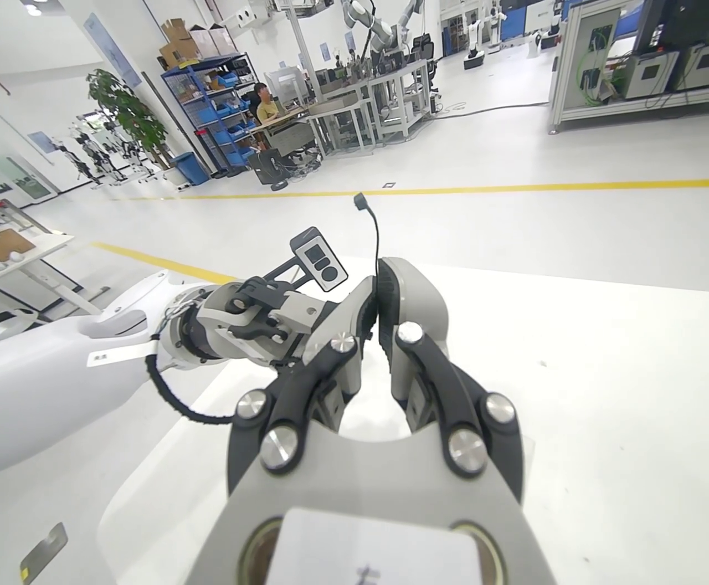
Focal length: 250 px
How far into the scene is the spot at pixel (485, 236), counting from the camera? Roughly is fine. The depth is 168 centimeters.
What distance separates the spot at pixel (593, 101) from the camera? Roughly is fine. 227 centimeters from the camera.
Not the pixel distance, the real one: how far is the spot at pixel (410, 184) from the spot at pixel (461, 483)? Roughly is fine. Best guess: 271 centimeters.
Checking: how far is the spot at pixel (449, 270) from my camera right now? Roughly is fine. Maybe 53 centimeters.
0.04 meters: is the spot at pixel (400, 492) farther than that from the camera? yep
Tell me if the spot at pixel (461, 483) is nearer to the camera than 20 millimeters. nope
